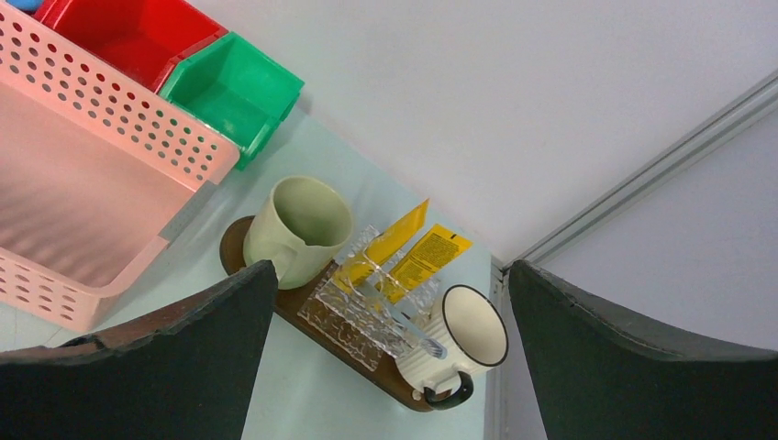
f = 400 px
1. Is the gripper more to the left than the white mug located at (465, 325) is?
Yes.
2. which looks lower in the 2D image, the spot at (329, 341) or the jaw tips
The spot at (329, 341).
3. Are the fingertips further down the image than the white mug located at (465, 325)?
No.
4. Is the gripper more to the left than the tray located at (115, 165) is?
No.
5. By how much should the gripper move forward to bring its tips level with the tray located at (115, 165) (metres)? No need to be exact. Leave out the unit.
0.22
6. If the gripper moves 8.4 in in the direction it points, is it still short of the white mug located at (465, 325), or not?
No.
